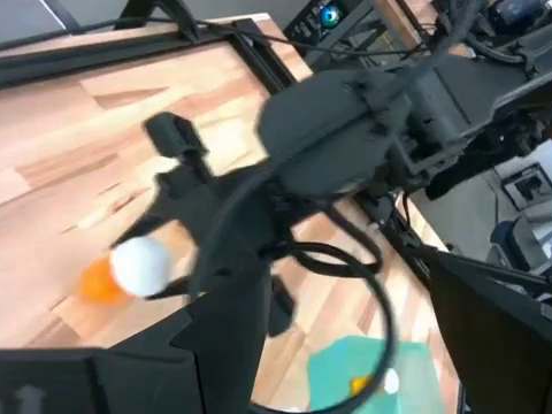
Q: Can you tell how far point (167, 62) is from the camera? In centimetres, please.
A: 53.6 cm.
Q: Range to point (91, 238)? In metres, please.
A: 0.364 m.
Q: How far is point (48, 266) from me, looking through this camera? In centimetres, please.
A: 33.2 cm.
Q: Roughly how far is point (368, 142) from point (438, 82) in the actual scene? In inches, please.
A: 3.2 in.
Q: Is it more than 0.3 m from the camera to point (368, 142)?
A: No.
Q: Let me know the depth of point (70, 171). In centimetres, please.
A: 38.1 cm.
